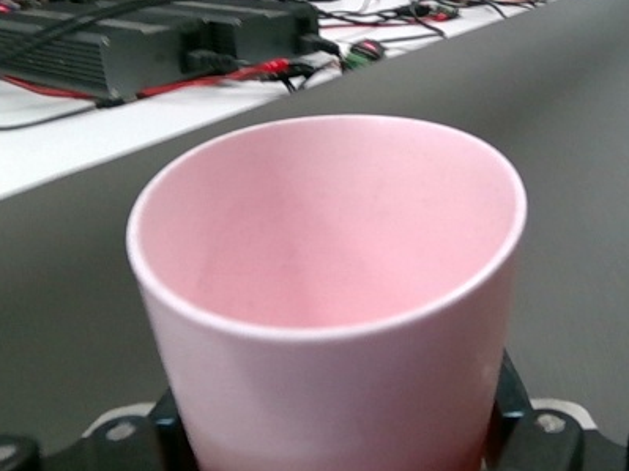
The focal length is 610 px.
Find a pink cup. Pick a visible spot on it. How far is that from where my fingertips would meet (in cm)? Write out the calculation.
Where the fingertips would meet: at (356, 393), depth ≈ 16.4 cm
Pink cup: at (320, 259), depth ≈ 15.0 cm
Forward = object depth − fingertip depth = 15.0 − 16.4 = -1.4 cm
Right of the fingertips ≈ -0.8 cm
Down from the fingertips ≈ -3.9 cm
Total distance = √(forward² + right² + down²) = √((-1.4)² + (-0.8)² + (-3.9)²) = 4.2 cm
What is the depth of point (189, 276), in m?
0.12
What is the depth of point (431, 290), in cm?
14.6
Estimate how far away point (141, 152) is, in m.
0.41
